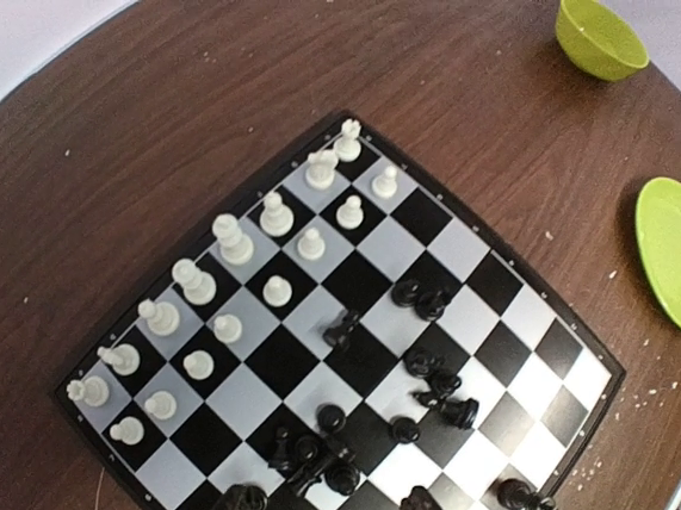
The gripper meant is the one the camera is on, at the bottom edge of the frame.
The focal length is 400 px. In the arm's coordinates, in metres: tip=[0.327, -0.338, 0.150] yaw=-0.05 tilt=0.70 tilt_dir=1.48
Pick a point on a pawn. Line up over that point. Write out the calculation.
Pawn: pixel (351, 211)
Where the gripper would land: (319, 455)
Offset right in the image ≈ 0.016 m
Offset up in the image ≈ 0.136 m
Image right, in the arm's axes = (cos(yaw), sin(yaw)) = (cos(-0.05), sin(-0.05)) = (0.999, -0.050)
Image up, in the arm's axes = (-sin(yaw), cos(yaw)) = (0.050, 0.999)
Move = offset right × image right + offset up × image up = 0.016 × (0.999, -0.050) + 0.136 × (0.050, 0.999) = (0.023, 0.135) m
Goal = tip + move = (0.327, -0.338) + (0.023, 0.135) = (0.350, -0.203) m
Length of the move = √(0.023² + 0.135²) = 0.137 m
Lined up before moving (within 0.02 m)? 0.137 ≥ 0.02, so no
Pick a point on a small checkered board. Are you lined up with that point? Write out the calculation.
Small checkered board: pixel (544, 380)
Where the gripper would land: (319, 455)
Offset right in the image ≈ 0.143 m
Offset up in the image ≈ 0.037 m
Image right, in the arm's axes = (cos(yaw), sin(yaw)) = (cos(-0.05), sin(-0.05)) = (0.999, -0.050)
Image up, in the arm's axes = (-sin(yaw), cos(yaw)) = (0.050, 0.999)
Move = offset right × image right + offset up × image up = 0.143 × (0.999, -0.050) + 0.037 × (0.050, 0.999) = (0.145, 0.030) m
Goal = tip + move = (0.327, -0.338) + (0.145, 0.030) = (0.472, -0.308) m
Length of the move = √(0.145² + 0.030²) = 0.148 m
Lined up (within 0.02 m)? 0.148 ≥ 0.02, so no
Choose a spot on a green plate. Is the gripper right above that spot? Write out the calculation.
Green plate: pixel (666, 201)
Where the gripper would land: (319, 455)
Offset right in the image ≈ 0.329 m
Offset up in the image ≈ 0.193 m
Image right, in the arm's axes = (cos(yaw), sin(yaw)) = (cos(-0.05), sin(-0.05)) = (0.999, -0.050)
Image up, in the arm's axes = (-sin(yaw), cos(yaw)) = (0.050, 0.999)
Move = offset right × image right + offset up × image up = 0.329 × (0.999, -0.050) + 0.193 × (0.050, 0.999) = (0.338, 0.176) m
Goal = tip + move = (0.327, -0.338) + (0.338, 0.176) = (0.665, -0.162) m
Length of the move = √(0.338² + 0.176²) = 0.381 m
Lined up (within 0.02 m)? 0.381 ≥ 0.02, so no
